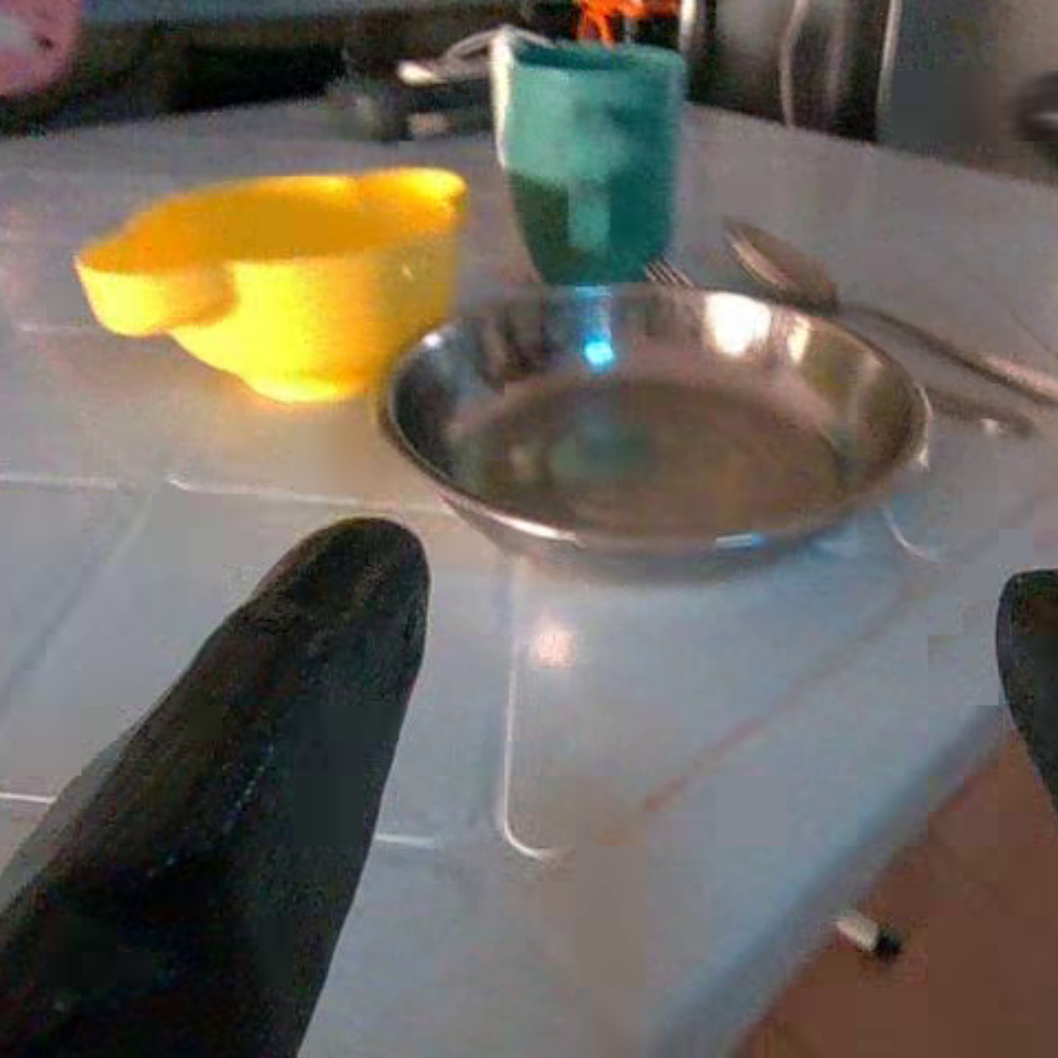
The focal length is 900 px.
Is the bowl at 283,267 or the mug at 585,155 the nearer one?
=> The bowl is nearer the lens.
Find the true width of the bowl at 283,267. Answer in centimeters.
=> Around 11.1 centimeters, I'd say.
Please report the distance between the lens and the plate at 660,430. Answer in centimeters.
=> 30.3 centimeters or so.
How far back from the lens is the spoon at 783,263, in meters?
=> Maybe 0.406 meters.
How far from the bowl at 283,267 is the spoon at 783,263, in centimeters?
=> They're about 22.2 centimeters apart.
